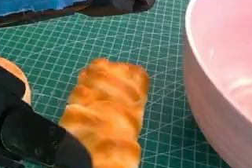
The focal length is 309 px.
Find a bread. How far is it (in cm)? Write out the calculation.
Position in the image: (103, 127)
Endpoints: (59, 122), (138, 141)
Span in the image = √((138 − 59)² + (141 − 122)²) = 81 px
True span ≈ 5.4 cm
Depth = focal length × true span ÷ span in the image = 309 × 5.4 ÷ 81 = 20.6 cm
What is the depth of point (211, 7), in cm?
24.9
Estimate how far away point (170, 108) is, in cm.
27.4
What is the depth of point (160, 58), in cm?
32.0
